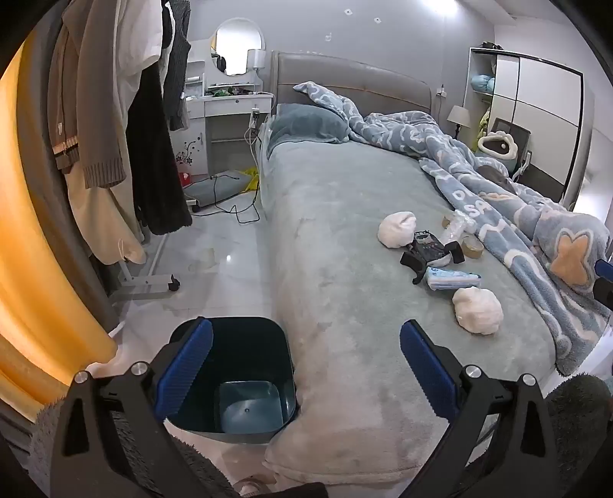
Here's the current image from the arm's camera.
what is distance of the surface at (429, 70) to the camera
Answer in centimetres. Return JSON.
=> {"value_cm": 157}
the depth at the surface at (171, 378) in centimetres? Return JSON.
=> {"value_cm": 6}
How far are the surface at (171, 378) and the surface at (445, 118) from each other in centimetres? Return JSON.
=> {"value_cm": 282}
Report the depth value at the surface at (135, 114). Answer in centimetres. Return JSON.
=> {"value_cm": 42}
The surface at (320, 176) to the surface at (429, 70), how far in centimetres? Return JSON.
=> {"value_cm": 225}
